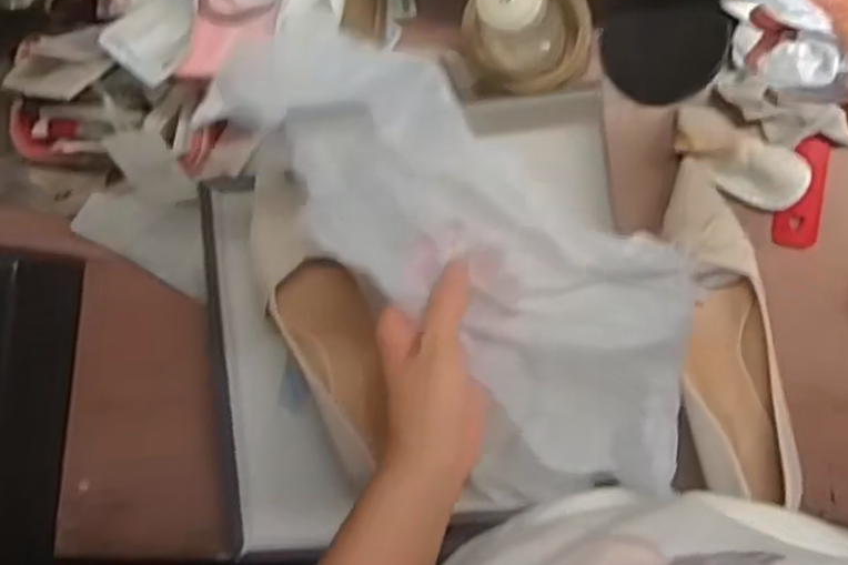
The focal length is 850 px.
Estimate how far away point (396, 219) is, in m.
0.47
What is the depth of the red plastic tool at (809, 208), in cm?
63.7
